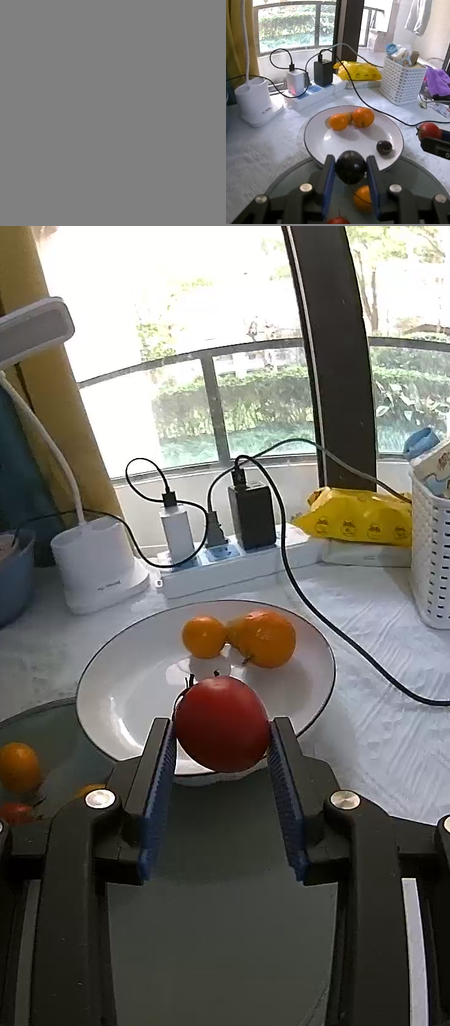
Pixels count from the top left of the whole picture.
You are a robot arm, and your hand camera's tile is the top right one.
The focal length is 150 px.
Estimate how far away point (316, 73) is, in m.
0.382
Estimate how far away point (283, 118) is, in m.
0.322
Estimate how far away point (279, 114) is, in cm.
32.8
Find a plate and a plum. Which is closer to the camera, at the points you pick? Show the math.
Plate: at (326, 145), depth ≈ 26.6 cm
Plum: at (350, 170), depth ≈ 11.0 cm
Compare the depths: 11.0 < 26.6
Answer: plum
